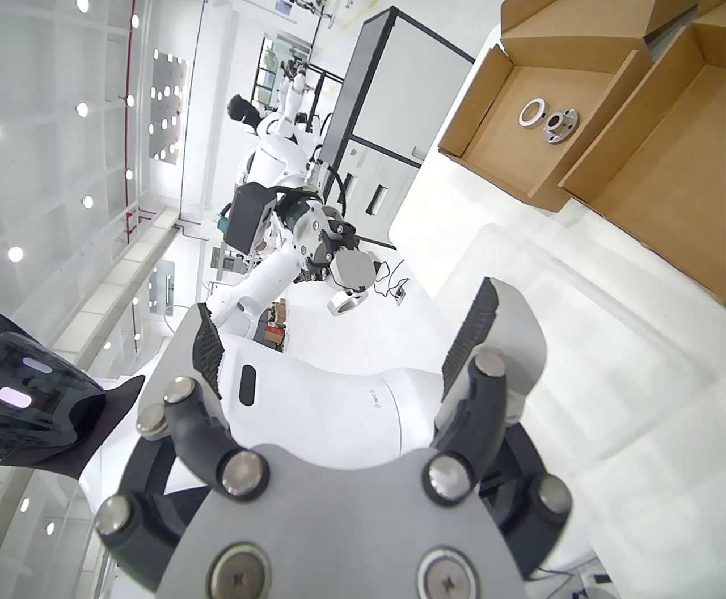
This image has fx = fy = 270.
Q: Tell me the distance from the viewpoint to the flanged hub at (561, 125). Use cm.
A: It's about 39.1 centimetres away.
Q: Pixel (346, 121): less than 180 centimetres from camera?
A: Yes
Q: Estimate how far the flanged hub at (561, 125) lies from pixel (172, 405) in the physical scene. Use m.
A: Roughly 0.578 metres in a straight line.
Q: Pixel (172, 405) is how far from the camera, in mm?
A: Somewhere near 71 millimetres.
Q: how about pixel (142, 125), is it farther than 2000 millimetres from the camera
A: Yes
